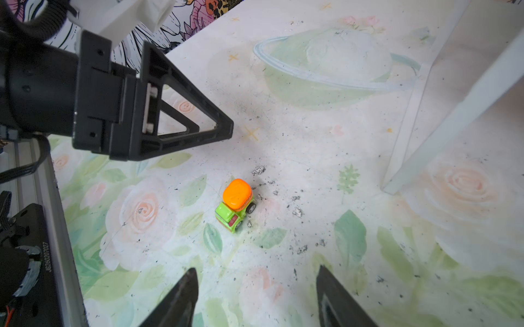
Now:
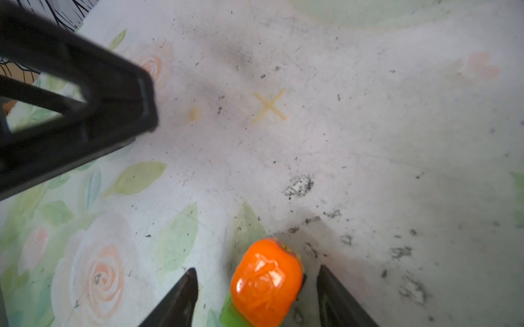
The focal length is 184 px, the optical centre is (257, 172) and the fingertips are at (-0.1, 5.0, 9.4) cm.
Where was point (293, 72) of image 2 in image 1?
[265, 120]
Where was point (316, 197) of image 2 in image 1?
[265, 175]
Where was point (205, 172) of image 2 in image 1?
[213, 160]
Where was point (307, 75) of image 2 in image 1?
[271, 122]
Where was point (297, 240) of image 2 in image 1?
[254, 192]
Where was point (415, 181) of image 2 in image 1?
[306, 171]
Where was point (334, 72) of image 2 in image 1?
[282, 123]
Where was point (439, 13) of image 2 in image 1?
[327, 107]
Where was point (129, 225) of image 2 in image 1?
[165, 184]
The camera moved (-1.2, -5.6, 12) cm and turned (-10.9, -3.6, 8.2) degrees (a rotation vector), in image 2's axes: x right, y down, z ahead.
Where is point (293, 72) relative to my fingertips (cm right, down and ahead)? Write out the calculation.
Match in image 1: (265, 120)
Lens distortion: small
Corrected for the turn = (265, 120) rotated by (10.9, 3.6, -8.2) degrees = (267, 78)
Disparity in x = 267 - 293 = -26 px
Pixels from centre = 267 - 257 = 10 px
Depth = (focal length · move right - pixels from centre · move ahead) / disparity = (184 · (-1.2) - 10 · 12) / (-26) = (-220.8 - 120) / (-26) = -340.8 / (-26) = 13.1 cm
Right of the camera ≈ 2.6 cm
Down from the camera ≈ -6.7 cm
Offset = (right, down, depth) - fingertips = (2.6, -6.7, 13.1) - (-0.1, 5.0, 9.4) = (2.7, -11.7, 3.7) cm
Between the fingers? no
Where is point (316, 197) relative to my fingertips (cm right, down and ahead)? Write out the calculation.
Match in image 1: (265, 175)
Lens distortion: small
Corrected for the turn = (265, 175) rotated by (10.9, 3.6, -8.2) degrees = (275, 138)
Disparity in y = 138 - 197 = -59 px
Pixels from centre = 138 - 172 = -34 px
Depth = (focal length · move down - pixels from centre · move ahead) / disparity = (184 · (-5.6) - (-34) · 12) / (-59) = (-1030.4 - (-408)) / (-59) = -622.4 / (-59) = 10.5 cm
Right of the camera = (x - centre x) · depth / focal length = (316 - 257) · 10.5 / 184 = 3.4 cm
Down from the camera = (y - centre y) · depth / focal length = (197 - 172) · 10.5 / 184 = 1.4 cm
Offset = (right, down, depth) - fingertips = (3.4, 1.4, 10.5) - (-0.1, 5.0, 9.4) = (3.5, -3.6, 1.1) cm
Between the fingers? no
